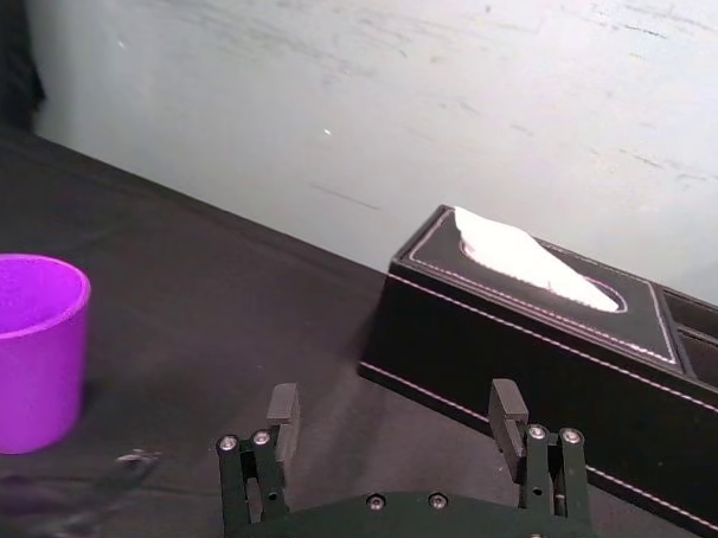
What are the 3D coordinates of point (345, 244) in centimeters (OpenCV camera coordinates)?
(-2.2, -3.9, 76.5)

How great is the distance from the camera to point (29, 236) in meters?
0.383

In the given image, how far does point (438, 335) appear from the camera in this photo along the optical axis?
0.290 m

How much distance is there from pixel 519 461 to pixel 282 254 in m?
0.334

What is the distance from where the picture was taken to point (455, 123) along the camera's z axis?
0.622m

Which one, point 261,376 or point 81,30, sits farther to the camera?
point 81,30

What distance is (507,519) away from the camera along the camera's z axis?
0.377 ft

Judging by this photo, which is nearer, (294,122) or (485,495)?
(485,495)

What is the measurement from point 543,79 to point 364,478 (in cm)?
50.9

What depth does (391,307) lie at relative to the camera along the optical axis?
29.6 centimetres

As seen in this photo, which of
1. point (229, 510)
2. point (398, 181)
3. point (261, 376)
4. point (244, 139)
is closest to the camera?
point (229, 510)

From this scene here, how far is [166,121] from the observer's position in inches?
32.06

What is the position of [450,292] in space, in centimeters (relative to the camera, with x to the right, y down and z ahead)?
(5.4, 1.4, 27.4)

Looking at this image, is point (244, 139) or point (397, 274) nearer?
point (397, 274)

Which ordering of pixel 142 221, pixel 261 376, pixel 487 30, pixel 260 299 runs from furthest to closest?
pixel 487 30 > pixel 142 221 > pixel 260 299 > pixel 261 376

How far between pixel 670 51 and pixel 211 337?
0.552 metres

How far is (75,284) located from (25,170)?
1.117 feet

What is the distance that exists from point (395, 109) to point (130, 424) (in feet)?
1.732

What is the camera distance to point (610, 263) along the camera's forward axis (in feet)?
2.002

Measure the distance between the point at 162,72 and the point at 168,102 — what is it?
47 mm

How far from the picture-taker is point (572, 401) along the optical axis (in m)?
0.269

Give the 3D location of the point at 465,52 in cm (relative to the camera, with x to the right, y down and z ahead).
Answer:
(13.3, -27.1, 58.4)

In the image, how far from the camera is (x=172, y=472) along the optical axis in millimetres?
236
